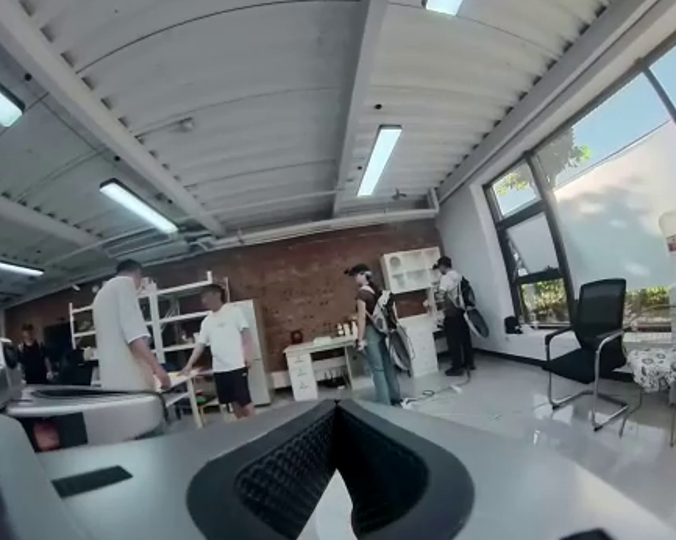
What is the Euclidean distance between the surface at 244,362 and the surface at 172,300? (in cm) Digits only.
212
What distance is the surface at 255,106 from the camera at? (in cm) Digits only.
158
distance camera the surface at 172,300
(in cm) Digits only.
320
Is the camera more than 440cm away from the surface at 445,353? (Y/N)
N
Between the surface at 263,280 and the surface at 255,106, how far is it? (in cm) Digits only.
247
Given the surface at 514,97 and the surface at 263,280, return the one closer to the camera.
surface at 514,97
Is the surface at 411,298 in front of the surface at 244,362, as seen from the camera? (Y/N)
N
